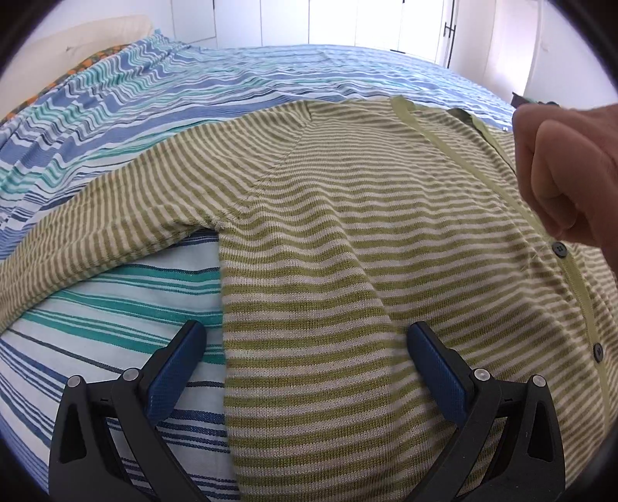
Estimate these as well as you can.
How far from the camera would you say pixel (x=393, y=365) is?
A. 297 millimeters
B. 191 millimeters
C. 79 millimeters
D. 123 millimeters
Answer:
C
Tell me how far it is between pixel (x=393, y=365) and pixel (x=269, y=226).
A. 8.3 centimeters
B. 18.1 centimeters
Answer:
A
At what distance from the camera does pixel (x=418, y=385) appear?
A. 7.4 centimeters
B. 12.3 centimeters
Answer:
A
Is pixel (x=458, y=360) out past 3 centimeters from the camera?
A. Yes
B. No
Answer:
A
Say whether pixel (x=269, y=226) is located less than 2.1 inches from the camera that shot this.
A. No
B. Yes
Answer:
A
